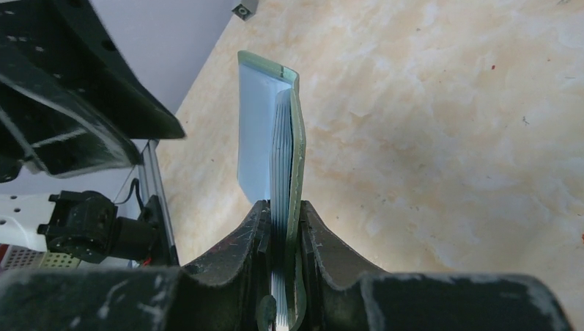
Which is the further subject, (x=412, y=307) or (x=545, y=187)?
(x=545, y=187)

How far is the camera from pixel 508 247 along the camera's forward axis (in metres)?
0.177

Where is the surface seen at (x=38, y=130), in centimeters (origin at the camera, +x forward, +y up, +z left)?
(19.4, 2.2, 15.7)

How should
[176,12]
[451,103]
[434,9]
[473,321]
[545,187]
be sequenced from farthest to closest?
[176,12], [434,9], [451,103], [545,187], [473,321]

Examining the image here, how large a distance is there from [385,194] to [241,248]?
0.593ft

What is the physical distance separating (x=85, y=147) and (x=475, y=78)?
26.7cm

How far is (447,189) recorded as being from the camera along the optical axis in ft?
0.698

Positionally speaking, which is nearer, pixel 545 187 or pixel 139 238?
pixel 545 187

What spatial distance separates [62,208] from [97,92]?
0.995 ft

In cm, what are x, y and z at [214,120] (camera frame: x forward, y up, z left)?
(52.6, 7.4, 12.9)

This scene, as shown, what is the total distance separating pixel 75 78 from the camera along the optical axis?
19.6 cm

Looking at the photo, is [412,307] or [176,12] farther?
[176,12]

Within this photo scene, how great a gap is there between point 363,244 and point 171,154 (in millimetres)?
483

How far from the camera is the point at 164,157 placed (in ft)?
2.111

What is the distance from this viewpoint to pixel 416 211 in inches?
8.81

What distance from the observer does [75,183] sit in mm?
726

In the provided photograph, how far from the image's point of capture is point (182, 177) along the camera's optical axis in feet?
1.788

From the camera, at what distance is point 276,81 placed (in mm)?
170

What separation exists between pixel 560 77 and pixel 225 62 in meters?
0.500

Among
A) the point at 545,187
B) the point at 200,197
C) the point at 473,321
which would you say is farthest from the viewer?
the point at 200,197

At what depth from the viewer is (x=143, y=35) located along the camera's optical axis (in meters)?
0.629

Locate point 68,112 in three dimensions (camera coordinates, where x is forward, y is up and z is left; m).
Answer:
(0.168, 0.028, 0.119)

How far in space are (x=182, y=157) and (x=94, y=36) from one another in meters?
0.390
